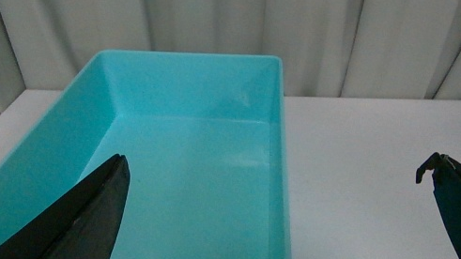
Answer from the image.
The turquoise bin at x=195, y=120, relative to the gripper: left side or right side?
left
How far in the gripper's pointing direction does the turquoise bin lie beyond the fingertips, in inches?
13.9 in
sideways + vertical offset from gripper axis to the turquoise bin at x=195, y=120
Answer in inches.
left by 2.8 in; down by 9.7 in
